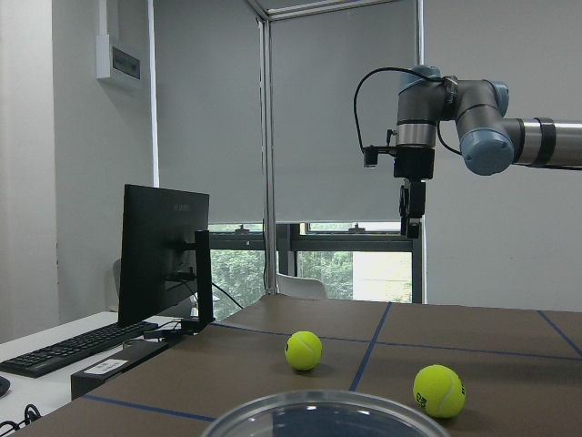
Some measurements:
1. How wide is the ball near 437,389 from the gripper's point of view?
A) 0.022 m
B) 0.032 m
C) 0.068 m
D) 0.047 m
C
